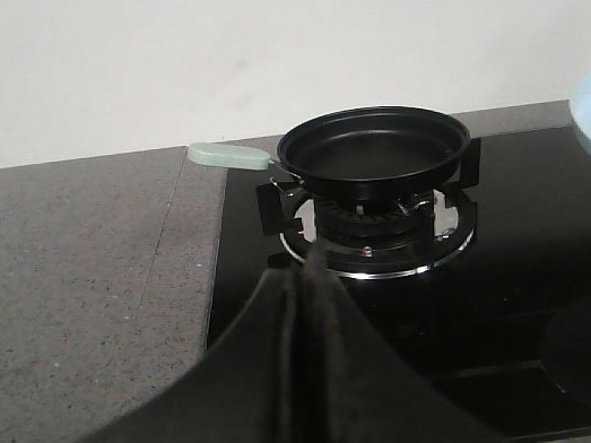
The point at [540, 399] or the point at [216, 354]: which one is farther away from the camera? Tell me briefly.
The point at [540, 399] is the farther one.
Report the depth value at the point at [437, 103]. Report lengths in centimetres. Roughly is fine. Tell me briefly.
Maybe 75 cm.
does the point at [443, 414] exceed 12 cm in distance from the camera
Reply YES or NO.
NO
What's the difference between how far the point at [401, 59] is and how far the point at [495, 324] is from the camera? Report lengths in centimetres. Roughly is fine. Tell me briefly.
The point at [401, 59] is farther by 33 cm.
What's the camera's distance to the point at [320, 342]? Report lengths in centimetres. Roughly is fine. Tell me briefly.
Its depth is about 9 cm.
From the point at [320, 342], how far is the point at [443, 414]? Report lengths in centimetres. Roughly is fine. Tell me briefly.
3 cm or so.
